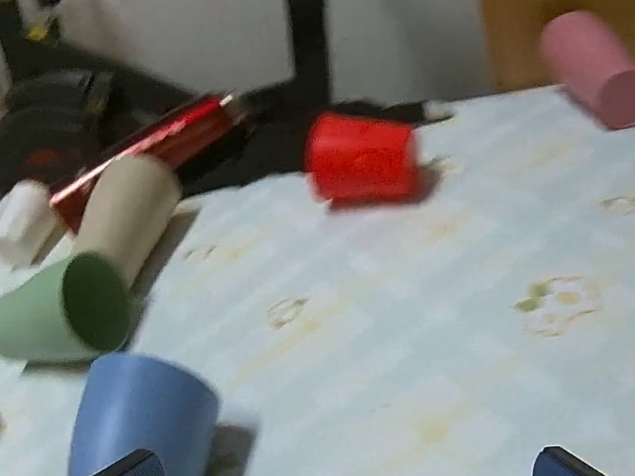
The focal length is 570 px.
To move the red cup at (364, 158) onto the spot of the pink cup at (599, 70) by the shortest path, which way does it go in the image, right or left? Right
Cropping steadily from the left border, which object starts losing pixels first: the pink cup at (599, 70) or the red bottle at (149, 145)? The red bottle
If the red cup at (364, 158) tows the red bottle at (149, 145) behind it, which way is the pair heading in the image, left or right? Right
If objects in the photo were listed from top to bottom, which of the pink cup at (599, 70) or the red bottle at (149, 145) would come earlier? The pink cup
